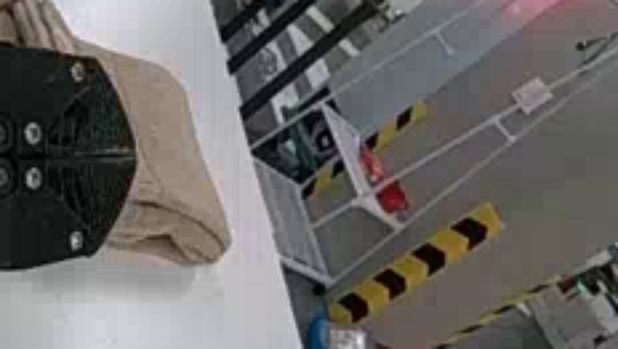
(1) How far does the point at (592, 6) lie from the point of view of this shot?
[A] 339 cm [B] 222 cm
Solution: [B] 222 cm
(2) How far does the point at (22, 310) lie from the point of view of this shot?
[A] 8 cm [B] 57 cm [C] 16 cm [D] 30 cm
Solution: [D] 30 cm
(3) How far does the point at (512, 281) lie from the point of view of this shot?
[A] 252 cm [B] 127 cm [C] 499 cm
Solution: [A] 252 cm
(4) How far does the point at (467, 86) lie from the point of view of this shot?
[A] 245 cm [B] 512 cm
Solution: [A] 245 cm
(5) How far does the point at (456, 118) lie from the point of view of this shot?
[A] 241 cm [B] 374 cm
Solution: [A] 241 cm
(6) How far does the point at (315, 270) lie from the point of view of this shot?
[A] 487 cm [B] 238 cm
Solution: [B] 238 cm
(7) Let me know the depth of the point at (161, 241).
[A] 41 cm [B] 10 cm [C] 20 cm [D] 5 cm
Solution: [A] 41 cm
